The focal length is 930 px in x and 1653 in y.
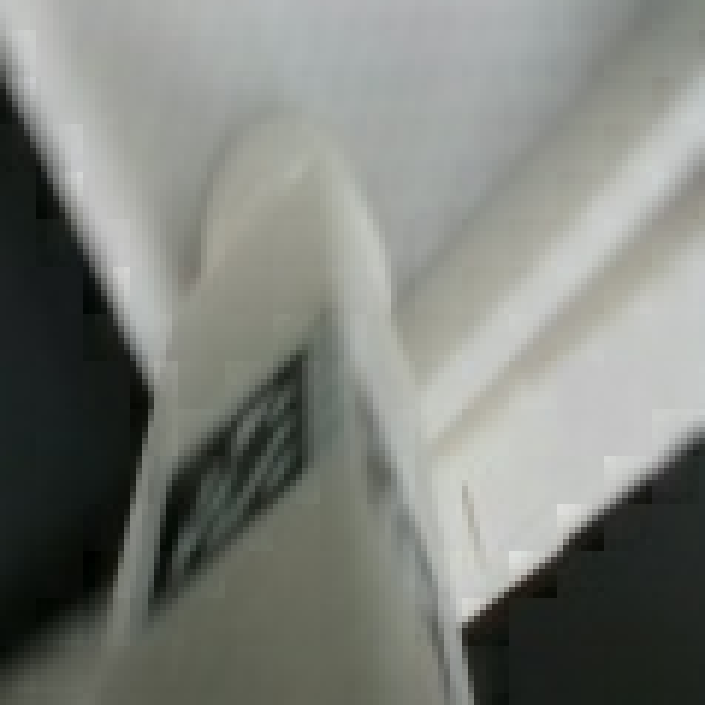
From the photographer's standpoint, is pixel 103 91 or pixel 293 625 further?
pixel 103 91

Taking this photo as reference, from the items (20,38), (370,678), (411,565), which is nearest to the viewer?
(370,678)

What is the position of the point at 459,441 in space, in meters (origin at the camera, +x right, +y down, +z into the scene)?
(0.020, 0.010, 0.182)

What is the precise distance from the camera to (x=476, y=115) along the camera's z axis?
195 millimetres

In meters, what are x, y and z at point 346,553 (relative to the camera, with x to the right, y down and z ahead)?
(-0.001, 0.011, 0.092)

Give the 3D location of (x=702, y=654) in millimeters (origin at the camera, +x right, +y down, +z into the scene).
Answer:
(85, 42, 238)

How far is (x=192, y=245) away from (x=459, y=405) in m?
0.056

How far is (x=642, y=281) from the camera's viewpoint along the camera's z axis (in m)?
0.182

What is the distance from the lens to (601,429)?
18.5cm

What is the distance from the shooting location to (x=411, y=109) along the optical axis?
7.56 inches

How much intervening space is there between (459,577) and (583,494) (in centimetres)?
2.6

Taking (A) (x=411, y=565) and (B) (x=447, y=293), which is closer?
(A) (x=411, y=565)

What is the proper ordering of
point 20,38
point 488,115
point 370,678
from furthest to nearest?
1. point 488,115
2. point 20,38
3. point 370,678

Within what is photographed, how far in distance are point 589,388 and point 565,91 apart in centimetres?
3.7

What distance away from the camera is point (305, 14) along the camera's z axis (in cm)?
18.4

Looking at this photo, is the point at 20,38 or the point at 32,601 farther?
the point at 32,601

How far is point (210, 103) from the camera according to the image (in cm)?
18.4

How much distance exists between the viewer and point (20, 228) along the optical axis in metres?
0.183

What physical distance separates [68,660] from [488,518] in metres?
0.093

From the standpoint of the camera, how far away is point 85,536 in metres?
0.200

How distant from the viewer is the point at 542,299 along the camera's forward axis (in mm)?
178
